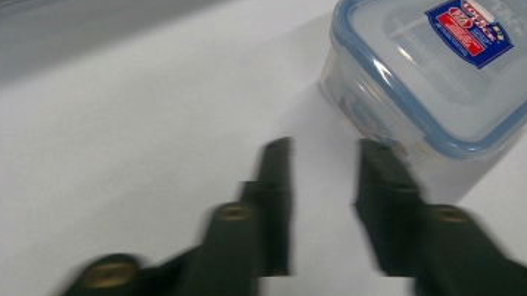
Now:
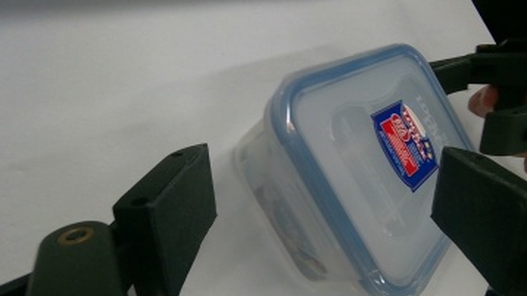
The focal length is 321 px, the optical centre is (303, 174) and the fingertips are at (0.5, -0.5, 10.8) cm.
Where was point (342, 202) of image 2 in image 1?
[401, 79]
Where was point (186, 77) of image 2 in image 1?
[276, 35]
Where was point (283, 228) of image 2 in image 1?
[365, 125]
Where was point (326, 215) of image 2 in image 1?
[387, 91]
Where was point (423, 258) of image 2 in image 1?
[497, 122]
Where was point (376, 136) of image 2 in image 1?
[432, 27]
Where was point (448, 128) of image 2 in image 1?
out of view
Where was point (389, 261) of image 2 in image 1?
[456, 124]
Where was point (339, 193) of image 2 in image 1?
[397, 73]
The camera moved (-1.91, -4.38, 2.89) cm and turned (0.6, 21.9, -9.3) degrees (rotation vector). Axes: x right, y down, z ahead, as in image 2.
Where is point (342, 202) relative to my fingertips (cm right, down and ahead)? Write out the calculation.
Match in image 1: (401, 79)
Lens distortion: small
Corrected for the turn = (401, 79) rotated by (-0.6, -21.9, 9.3) degrees = (289, 94)
Shift in y = 94 - 202 = -108 px
Pixels from centre = 94 - 174 = -80 px
Depth = (focal length * move down - pixels from centre * move ahead) / shift = (321 * (-4.38) - (-80) * 2.89) / (-108) = (-1405.98 - (-231.2)) / (-108) = -1174.78 / (-108) = 10.9 cm
Right of the camera = (x - centre x) * depth / focal length = (342 - 303) * 10.9 / 321 = 1.3 cm
Down from the camera = (y - centre y) * depth / focal length = (202 - 174) * 10.9 / 321 = 1.0 cm
From the fingertips = (right, down, depth) - fingertips = (1.3, 1.0, 10.9) - (0.5, -0.5, 10.8) = (0.8, 1.5, 0.1) cm
Between the fingers? maybe
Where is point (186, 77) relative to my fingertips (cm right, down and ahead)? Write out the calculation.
Match in image 1: (276, 35)
Lens distortion: small
Corrected for the turn = (276, 35) rotated by (-0.6, -21.9, 9.3) degrees = (169, 12)
Shift in y = 12 - 77 = -65 px
Pixels from centre = 12 - 174 = -162 px
Depth = (focal length * move down - pixels from centre * move ahead) / shift = (321 * (-4.38) - (-162) * 2.89) / (-65) = (-1405.98 - (-468.18)) / (-65) = -937.8 / (-65) = 14.4 cm
Right of the camera = (x - centre x) * depth / focal length = (186 - 303) * 14.4 / 321 = -5.2 cm
Down from the camera = (y - centre y) * depth / focal length = (77 - 174) * 14.4 / 321 = -4.4 cm
From the fingertips = (right, down, depth) - fingertips = (-5.2, -4.4, 14.4) - (0.5, -0.5, 10.8) = (-5.7, -3.9, 3.6) cm
Between the fingers? no
